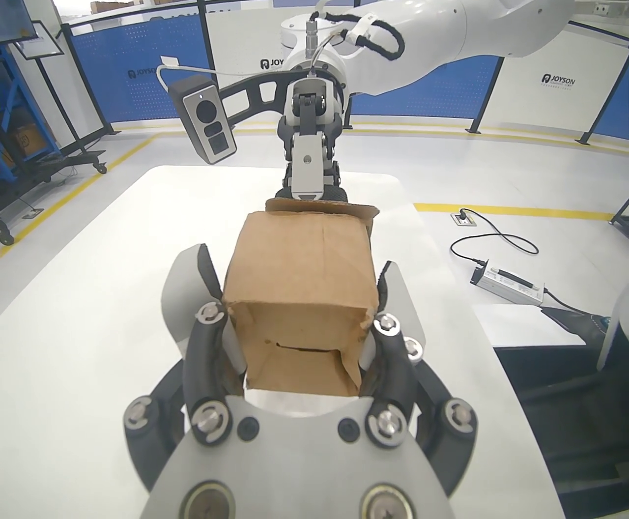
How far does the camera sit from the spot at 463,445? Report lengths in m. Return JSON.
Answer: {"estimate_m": 0.06}
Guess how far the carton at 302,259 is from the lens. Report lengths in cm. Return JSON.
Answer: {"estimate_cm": 10}
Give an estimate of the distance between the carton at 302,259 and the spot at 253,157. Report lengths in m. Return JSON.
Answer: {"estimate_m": 2.35}
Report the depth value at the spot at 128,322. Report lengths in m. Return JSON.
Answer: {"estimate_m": 0.27}
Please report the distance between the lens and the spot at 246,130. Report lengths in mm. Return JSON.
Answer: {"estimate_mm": 2711}
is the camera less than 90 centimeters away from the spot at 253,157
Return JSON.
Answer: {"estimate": false}
